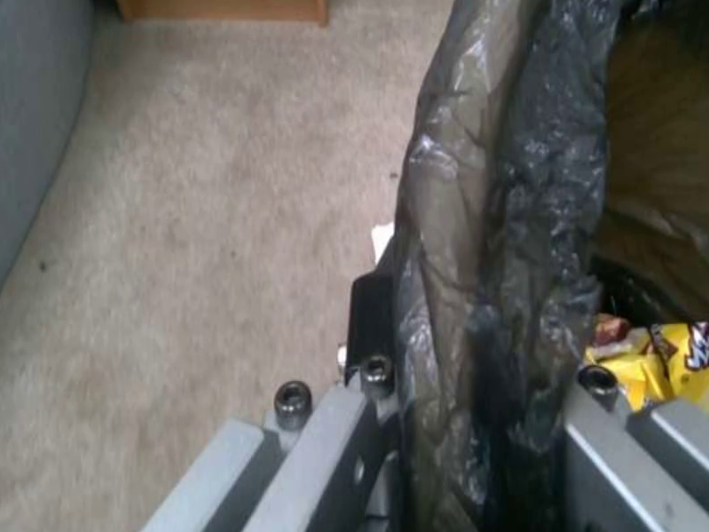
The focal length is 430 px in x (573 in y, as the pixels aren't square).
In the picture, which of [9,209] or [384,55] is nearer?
[9,209]

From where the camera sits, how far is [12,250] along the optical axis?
60.4 cm

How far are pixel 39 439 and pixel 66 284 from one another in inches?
6.37

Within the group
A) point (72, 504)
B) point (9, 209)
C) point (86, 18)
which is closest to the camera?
point (72, 504)

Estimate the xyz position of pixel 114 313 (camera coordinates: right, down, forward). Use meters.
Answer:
(-0.314, 0.047, 0.589)

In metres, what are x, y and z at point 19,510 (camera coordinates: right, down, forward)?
(-0.353, 0.193, 0.483)

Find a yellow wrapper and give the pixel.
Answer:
[707,367]

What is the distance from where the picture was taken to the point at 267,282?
60.6 cm

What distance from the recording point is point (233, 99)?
771mm

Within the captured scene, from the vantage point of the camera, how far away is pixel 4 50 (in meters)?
0.566

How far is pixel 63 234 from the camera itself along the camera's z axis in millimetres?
646

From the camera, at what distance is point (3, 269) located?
1.937 feet

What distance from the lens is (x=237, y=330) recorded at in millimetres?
575

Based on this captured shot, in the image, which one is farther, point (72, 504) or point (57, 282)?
point (57, 282)

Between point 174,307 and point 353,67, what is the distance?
45.5cm

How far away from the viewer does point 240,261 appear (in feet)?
2.042

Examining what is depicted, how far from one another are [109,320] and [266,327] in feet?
0.675

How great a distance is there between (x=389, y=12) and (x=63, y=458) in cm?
78.8
